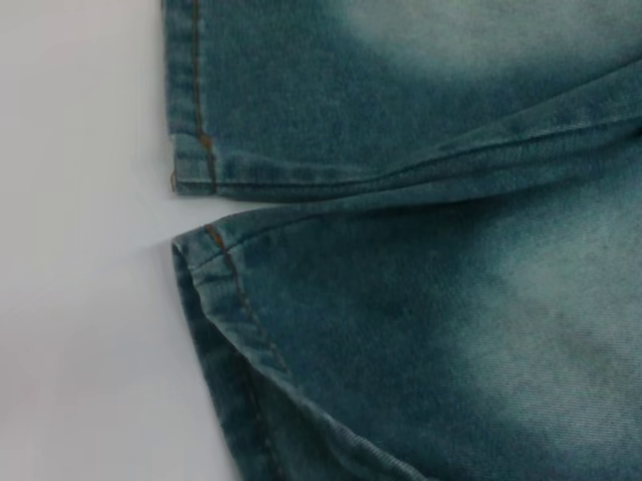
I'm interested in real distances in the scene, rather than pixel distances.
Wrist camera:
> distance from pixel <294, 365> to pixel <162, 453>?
about 6.0cm
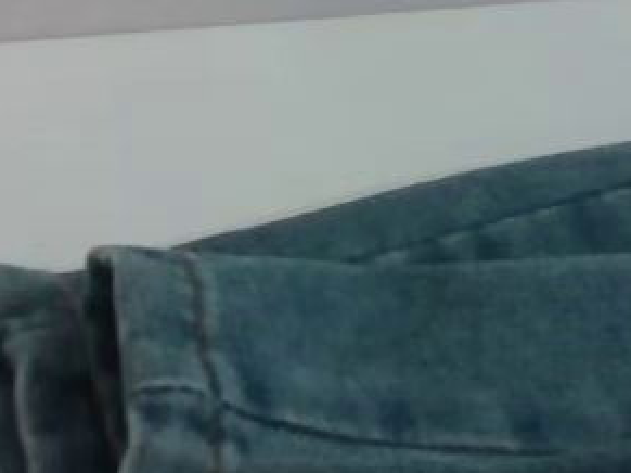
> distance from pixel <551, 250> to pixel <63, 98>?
about 11.4cm
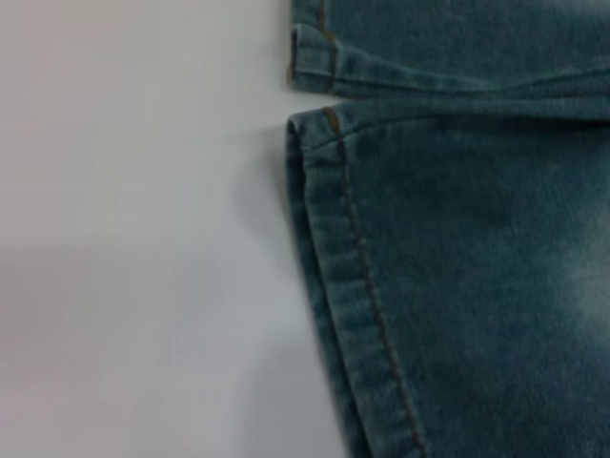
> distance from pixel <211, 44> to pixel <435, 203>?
about 12.2cm
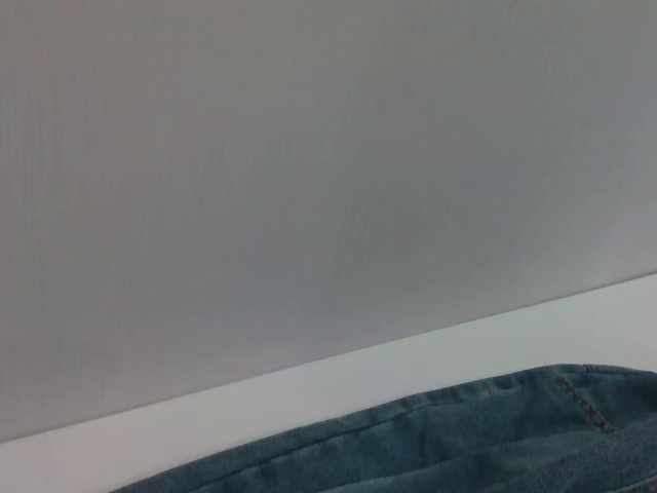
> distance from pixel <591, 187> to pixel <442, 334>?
about 14.8cm
